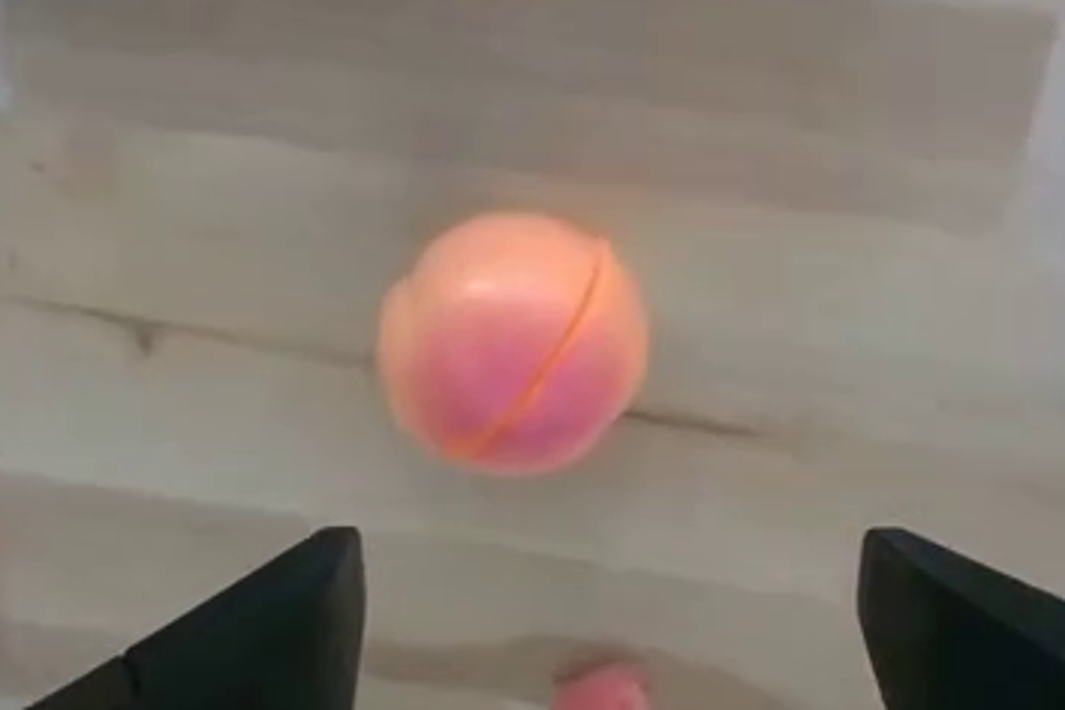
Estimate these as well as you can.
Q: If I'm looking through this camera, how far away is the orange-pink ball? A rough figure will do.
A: 17cm
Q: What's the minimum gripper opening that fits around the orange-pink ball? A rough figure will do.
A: 5cm
